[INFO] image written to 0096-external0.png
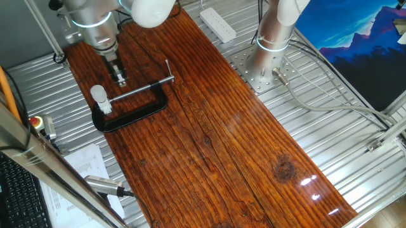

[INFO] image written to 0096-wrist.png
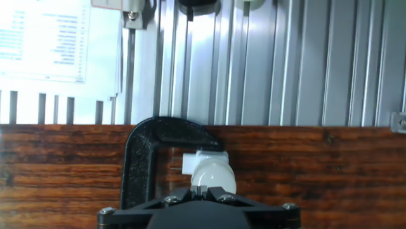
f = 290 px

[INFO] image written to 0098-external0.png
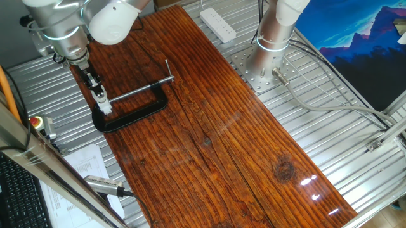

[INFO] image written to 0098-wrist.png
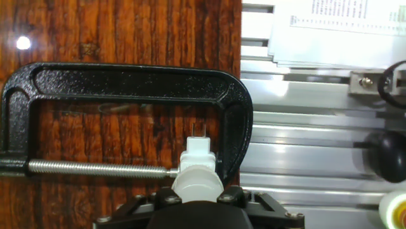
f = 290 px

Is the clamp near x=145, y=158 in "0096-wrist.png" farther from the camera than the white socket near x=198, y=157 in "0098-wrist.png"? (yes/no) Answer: Yes.
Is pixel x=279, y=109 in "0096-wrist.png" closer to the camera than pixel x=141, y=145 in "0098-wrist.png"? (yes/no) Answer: No.
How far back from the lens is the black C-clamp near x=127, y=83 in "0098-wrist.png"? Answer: 33.8 centimetres.
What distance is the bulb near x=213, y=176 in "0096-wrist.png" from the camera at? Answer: 30.0 centimetres.
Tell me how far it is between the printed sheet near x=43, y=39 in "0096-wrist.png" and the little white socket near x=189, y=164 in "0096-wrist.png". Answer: 26.4 centimetres.
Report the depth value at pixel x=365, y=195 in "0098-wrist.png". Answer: 36.7 centimetres.
